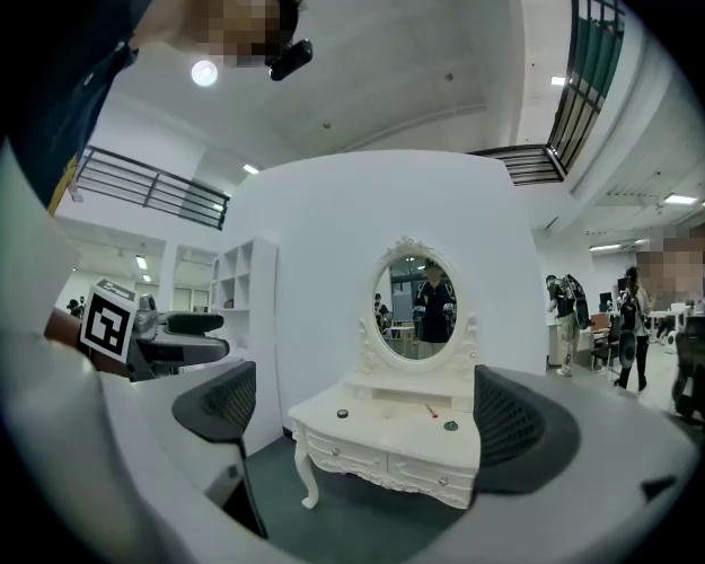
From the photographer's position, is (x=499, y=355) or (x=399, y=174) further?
(x=399, y=174)

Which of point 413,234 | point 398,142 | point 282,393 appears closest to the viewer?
point 413,234

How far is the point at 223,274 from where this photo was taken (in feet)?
5.474

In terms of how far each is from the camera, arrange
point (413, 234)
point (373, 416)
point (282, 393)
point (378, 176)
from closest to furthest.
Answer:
point (373, 416), point (413, 234), point (378, 176), point (282, 393)

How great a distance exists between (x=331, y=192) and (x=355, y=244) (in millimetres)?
591

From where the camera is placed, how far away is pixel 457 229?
0.825m

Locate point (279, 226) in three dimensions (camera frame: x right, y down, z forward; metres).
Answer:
(-0.786, -0.597, 1.706)

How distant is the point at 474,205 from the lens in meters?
0.787

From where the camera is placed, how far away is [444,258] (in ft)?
2.620

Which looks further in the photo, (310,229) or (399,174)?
(310,229)

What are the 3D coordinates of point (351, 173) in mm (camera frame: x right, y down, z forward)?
(-15, -907, 1281)

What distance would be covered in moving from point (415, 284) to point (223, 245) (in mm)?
3153

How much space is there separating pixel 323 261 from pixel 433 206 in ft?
2.811

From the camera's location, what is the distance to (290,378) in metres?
1.338

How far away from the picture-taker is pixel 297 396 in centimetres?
128.2

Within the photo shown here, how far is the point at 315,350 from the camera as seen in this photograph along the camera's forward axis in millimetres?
1228

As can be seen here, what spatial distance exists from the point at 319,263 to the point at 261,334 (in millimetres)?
820

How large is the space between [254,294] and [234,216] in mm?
2103

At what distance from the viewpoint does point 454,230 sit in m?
0.834

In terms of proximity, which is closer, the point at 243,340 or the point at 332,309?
the point at 332,309

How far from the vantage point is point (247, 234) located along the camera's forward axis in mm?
2096

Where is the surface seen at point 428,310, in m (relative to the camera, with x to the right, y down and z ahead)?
(0.412, 0.157, 0.874)

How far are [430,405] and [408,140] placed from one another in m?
4.732
